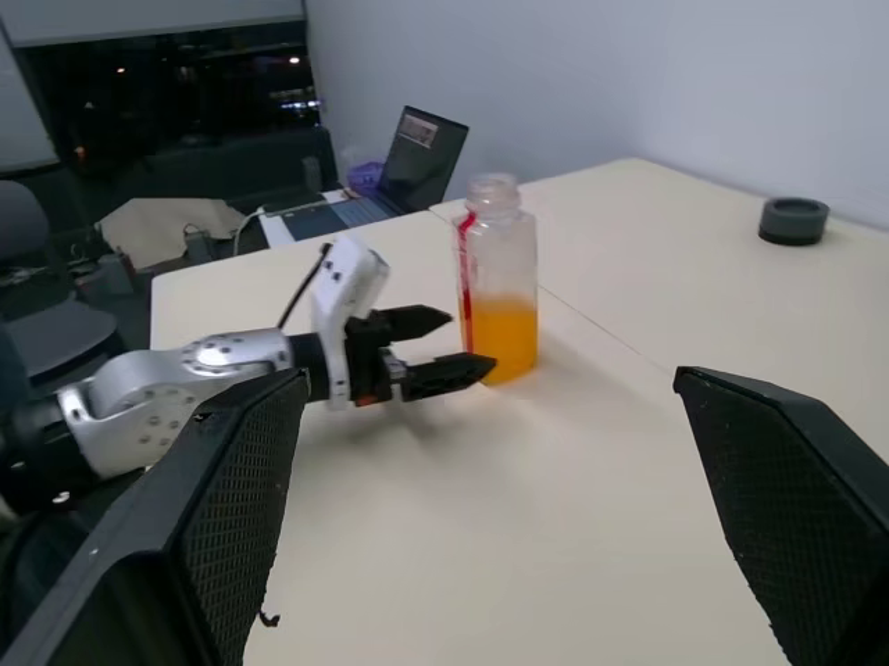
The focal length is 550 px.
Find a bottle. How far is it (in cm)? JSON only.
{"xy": [497, 235], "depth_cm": 37.1}
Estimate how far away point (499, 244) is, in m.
0.376
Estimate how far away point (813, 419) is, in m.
0.072
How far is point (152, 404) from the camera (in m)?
0.291
